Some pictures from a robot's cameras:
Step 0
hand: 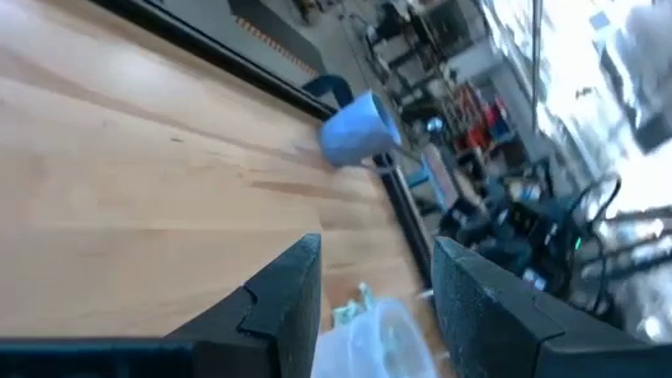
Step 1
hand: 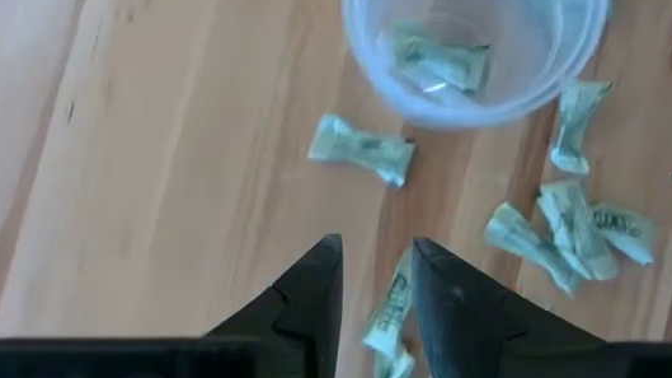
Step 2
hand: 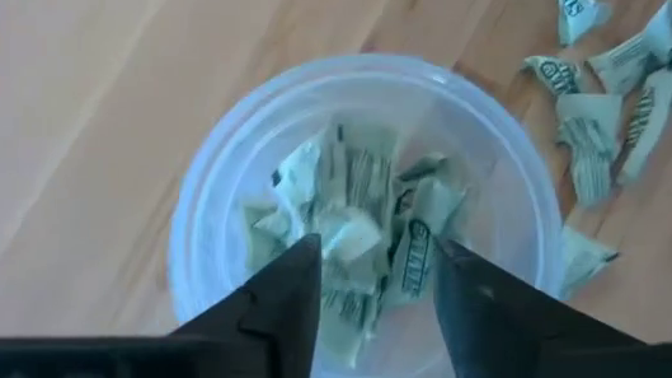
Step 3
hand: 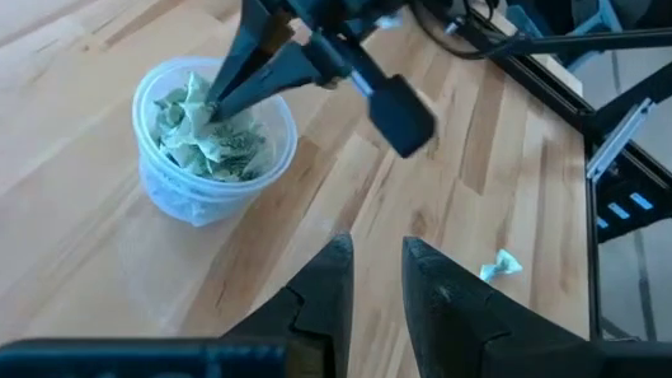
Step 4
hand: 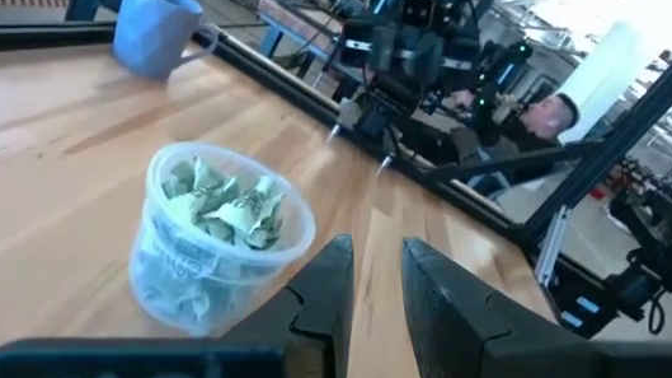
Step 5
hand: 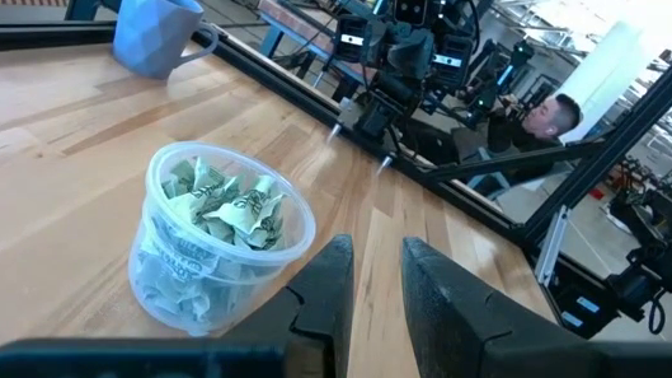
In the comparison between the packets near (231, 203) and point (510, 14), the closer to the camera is the packets near (231, 203).
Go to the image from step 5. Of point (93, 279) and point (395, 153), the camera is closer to point (93, 279).
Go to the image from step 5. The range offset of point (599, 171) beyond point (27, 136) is 0.41 m.
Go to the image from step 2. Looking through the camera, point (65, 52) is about 0.19 m away.
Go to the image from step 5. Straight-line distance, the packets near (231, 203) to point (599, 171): 0.73 m.
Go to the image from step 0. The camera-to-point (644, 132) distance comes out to 3.84 m.
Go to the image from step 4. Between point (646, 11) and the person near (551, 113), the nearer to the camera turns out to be the person near (551, 113).
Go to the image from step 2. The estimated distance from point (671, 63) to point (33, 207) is 0.30 m.
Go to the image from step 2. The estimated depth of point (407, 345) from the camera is 0.20 m.
